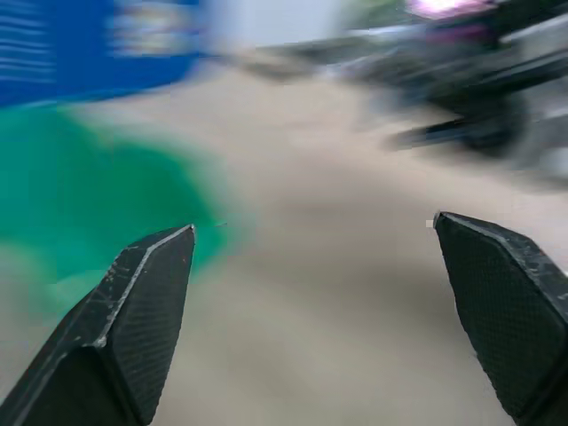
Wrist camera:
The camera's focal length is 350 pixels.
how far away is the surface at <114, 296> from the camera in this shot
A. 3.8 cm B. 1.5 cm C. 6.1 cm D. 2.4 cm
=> C
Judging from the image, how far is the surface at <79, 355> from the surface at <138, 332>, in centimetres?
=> 1.1 cm.
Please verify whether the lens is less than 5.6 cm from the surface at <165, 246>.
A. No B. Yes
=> A
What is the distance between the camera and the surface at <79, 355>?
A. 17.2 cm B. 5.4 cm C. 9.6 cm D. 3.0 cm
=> B
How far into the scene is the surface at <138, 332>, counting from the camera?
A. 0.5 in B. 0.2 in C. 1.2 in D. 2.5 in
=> D
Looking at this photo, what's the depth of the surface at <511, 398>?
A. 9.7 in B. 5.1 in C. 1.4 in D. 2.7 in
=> D
